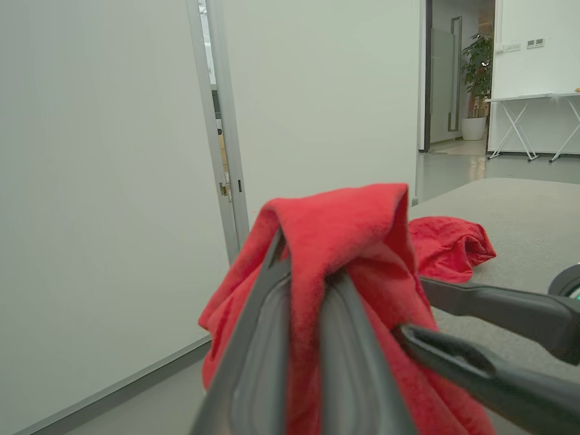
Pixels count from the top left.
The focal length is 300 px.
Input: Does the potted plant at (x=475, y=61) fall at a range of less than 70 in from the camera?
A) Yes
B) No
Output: B
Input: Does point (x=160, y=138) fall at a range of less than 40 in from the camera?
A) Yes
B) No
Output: A
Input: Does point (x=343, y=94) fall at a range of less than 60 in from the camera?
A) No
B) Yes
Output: B
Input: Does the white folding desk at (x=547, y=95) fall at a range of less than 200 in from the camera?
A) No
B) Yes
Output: B
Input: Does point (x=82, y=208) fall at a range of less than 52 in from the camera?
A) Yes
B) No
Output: A
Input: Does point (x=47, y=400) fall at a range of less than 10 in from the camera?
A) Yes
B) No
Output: B
